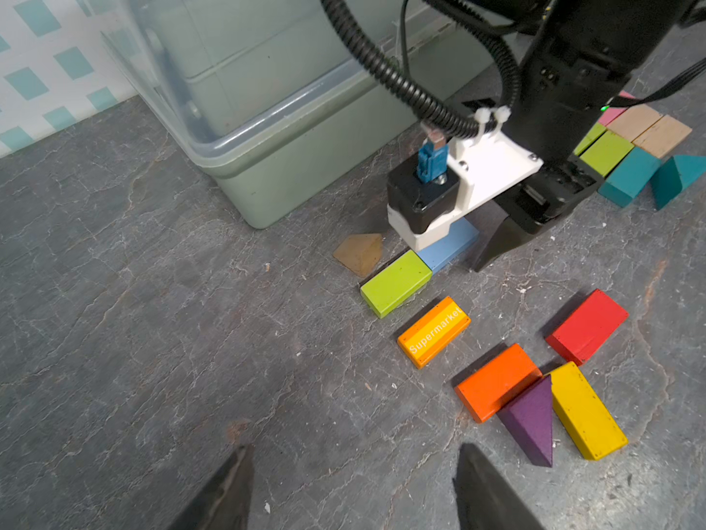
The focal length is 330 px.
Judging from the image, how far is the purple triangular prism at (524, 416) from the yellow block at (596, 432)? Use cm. 5.5
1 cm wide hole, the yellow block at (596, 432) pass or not No
